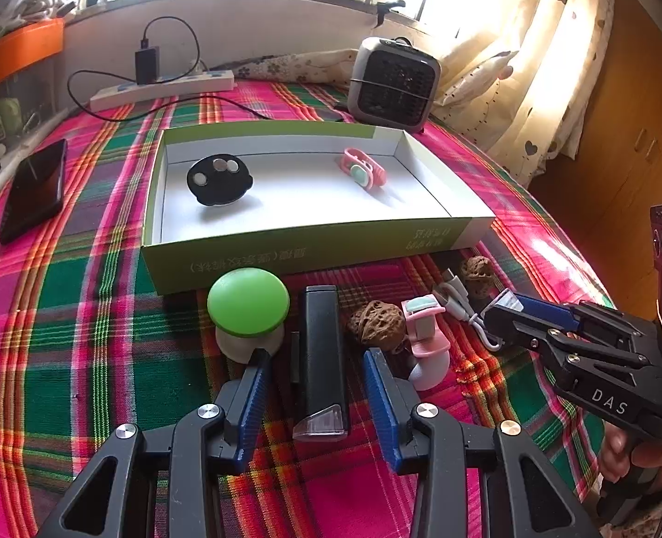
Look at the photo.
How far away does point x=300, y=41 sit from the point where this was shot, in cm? 45.5 centimeters
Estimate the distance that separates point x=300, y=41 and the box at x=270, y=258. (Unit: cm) 56.7 centimeters
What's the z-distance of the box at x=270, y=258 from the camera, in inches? 5.6 inches
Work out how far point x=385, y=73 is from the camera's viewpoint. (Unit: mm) 312 millimeters
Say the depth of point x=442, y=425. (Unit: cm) 6.9 centimeters
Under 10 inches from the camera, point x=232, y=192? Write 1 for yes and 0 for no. 1
